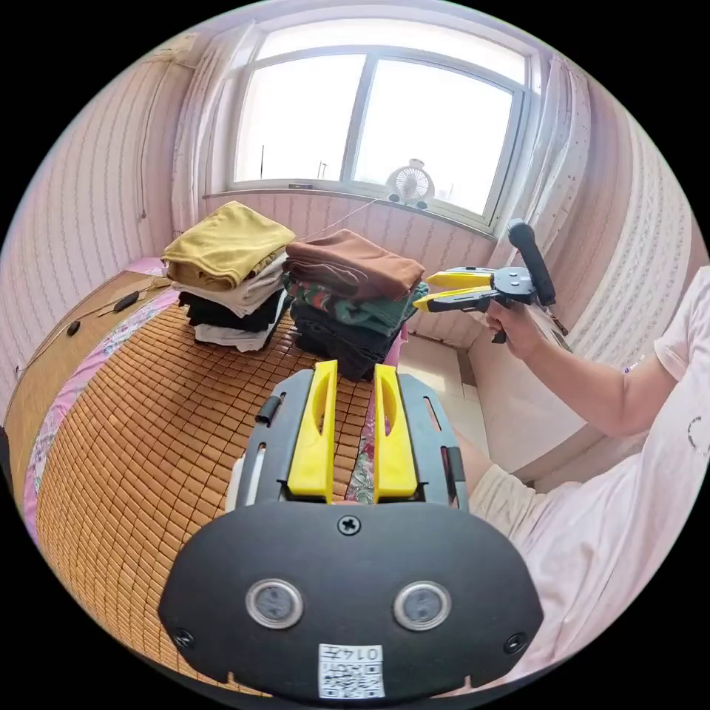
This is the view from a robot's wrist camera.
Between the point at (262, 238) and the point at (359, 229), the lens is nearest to the point at (262, 238).
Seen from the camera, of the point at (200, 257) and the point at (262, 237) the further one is the point at (262, 237).
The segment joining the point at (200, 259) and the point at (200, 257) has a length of 1.0 cm.
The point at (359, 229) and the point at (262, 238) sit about 106.6 cm from each other.
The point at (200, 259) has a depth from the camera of 31.1 cm.
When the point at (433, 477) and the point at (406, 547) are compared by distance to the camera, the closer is the point at (406, 547).
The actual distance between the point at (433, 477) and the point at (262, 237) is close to 61.7 cm.
